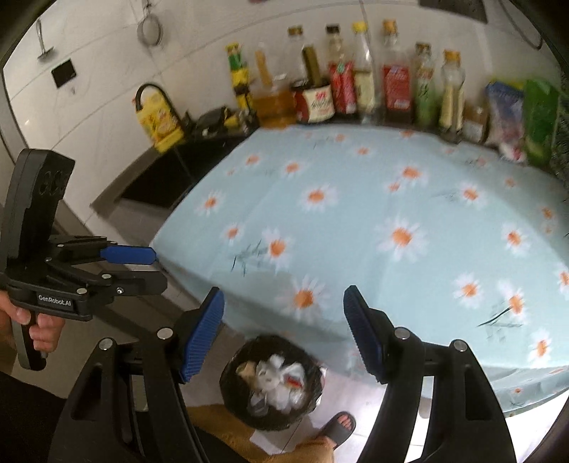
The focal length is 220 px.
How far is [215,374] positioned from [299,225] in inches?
41.87

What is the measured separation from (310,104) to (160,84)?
69.2 centimetres

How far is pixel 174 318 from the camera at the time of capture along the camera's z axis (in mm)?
1011

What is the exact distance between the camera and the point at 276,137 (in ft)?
1.581

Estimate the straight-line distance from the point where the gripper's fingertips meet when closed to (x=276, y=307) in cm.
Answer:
9.2

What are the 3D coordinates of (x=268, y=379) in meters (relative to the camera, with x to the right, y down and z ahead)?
(-0.032, 0.346, 0.448)

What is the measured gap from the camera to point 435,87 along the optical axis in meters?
0.296

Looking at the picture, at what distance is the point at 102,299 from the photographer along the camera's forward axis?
0.326ft

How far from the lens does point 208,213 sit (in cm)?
34.8

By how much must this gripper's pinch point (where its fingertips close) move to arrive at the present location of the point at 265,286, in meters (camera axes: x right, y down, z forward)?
(-0.019, 0.017, 0.104)

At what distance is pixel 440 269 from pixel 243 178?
34.7 centimetres

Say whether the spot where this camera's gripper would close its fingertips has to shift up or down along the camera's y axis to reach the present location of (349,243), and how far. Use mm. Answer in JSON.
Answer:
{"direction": "up", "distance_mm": 28}

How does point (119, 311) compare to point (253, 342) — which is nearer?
point (253, 342)

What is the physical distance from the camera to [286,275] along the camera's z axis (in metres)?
0.235

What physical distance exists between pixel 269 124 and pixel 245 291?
18.07 inches

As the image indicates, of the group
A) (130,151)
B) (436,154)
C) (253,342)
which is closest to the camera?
(436,154)

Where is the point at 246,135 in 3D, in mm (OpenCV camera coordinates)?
(-99, -279, 555)

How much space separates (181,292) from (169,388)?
3.704 ft

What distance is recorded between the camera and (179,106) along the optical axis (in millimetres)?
727

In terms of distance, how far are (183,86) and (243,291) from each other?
830 millimetres

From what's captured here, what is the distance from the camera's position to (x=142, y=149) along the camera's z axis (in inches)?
26.72

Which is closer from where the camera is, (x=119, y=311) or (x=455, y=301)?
(x=455, y=301)

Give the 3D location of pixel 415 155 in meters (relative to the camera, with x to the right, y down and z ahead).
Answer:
(0.238, -0.145, 0.317)

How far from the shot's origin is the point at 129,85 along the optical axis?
0.525m

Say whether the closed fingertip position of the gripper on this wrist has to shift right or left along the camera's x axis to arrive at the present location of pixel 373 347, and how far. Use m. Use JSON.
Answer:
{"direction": "right", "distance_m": 0.035}

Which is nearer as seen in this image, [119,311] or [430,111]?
[430,111]

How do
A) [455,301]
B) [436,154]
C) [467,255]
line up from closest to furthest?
[455,301]
[467,255]
[436,154]
